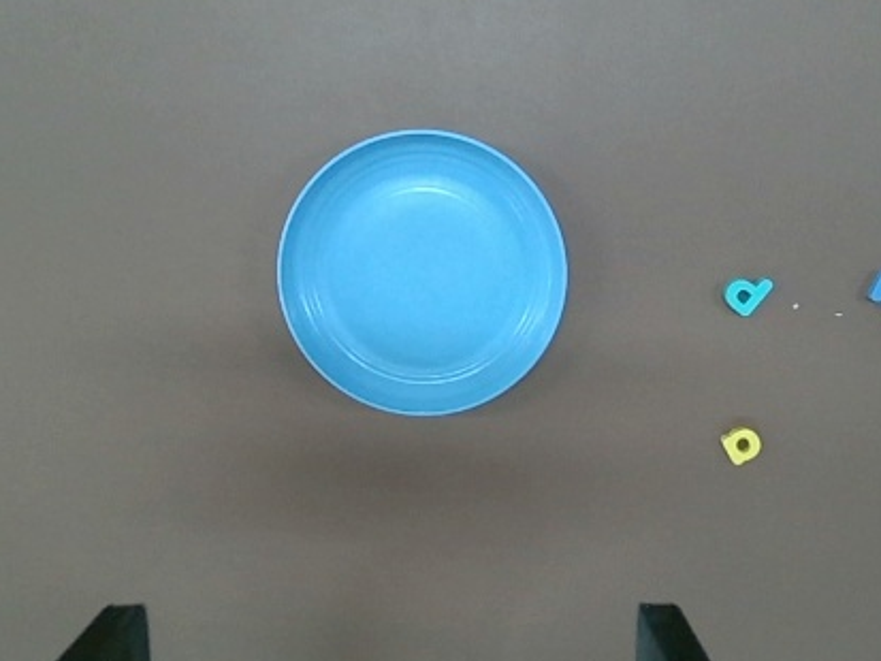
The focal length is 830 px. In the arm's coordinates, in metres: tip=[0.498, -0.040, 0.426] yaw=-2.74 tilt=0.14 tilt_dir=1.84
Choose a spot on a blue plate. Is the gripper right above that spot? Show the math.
Blue plate: pixel (421, 242)
Going straight down, the gripper lands at: (443, 263)
Error right in the image ~ -0.015 m
Error up in the image ~ 0.015 m
Image right, in the arm's axes = (cos(yaw), sin(yaw)) = (cos(-2.74), sin(-2.74)) = (-0.920, -0.391)
Image up, in the arm's axes = (-sin(yaw), cos(yaw)) = (0.391, -0.920)
Move = error right * image right + error up * image up = -0.015 * (-0.920, -0.391) + 0.015 * (0.391, -0.920) = (0.020, -0.008) m
New position = tip + move = (0.498, -0.040) + (0.020, -0.008) = (0.518, -0.048) m
Length of the move = sqrt(0.020**2 + (-0.008)**2) = 0.022 m
Lined up (within 0.02 m)? 0.022 >= 0.02, so no
